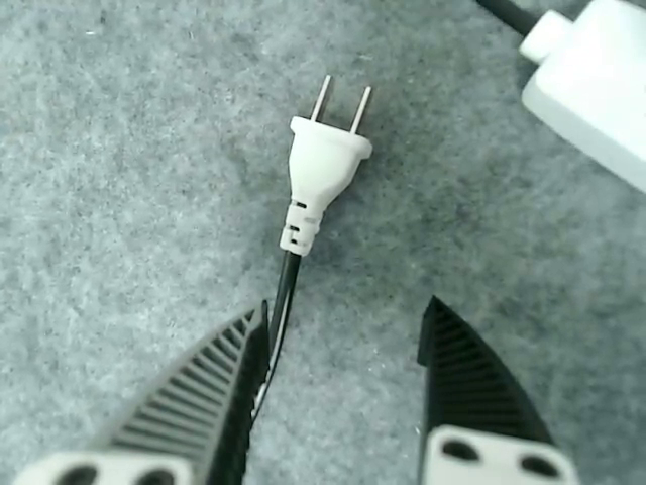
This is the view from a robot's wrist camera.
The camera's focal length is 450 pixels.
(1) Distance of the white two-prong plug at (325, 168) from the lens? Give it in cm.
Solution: The white two-prong plug at (325, 168) appears at a camera distance of 13 cm.
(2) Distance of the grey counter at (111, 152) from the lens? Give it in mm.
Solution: The estimated depth of the grey counter at (111, 152) from the camera is 159 mm.
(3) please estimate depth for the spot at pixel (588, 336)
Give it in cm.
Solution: The spot at pixel (588, 336) has a depth from the camera of 13 cm.
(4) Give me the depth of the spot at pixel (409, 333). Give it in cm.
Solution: From the viewpoint of this photo, the spot at pixel (409, 333) is 14 cm away.
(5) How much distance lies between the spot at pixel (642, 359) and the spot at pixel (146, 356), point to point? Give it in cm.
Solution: The 3D distance between the spot at pixel (642, 359) and the spot at pixel (146, 356) comes to 15 cm.
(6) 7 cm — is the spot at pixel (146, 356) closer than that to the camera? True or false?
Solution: False.
